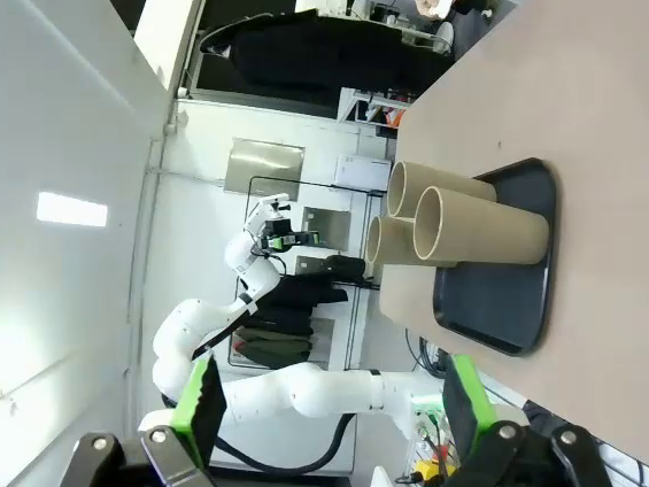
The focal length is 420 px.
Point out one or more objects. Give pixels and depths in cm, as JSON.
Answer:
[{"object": "cups", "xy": [474, 230], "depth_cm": 44.5}]

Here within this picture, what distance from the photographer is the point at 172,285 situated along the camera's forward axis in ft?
14.106

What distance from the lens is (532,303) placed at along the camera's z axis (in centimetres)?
48.6

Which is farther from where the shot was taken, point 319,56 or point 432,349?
point 319,56

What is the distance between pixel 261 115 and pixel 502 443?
477.1 centimetres

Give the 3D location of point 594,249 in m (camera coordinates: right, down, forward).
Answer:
(0.294, 0.006, 0.388)

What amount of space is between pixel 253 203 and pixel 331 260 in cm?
105.4

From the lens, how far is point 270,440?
13.428 feet

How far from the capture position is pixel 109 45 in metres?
2.536

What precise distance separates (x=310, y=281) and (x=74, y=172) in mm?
2462

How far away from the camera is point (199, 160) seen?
14.488 feet

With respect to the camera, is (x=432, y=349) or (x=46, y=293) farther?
(x=46, y=293)

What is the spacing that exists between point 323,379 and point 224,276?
3.626m

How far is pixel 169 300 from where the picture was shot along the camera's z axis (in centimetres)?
428.0

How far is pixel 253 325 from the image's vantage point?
401.3 centimetres

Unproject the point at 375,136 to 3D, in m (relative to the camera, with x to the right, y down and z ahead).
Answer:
(0.577, -1.226, 4.633)

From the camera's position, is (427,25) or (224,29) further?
(427,25)

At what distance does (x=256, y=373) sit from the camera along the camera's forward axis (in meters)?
4.256
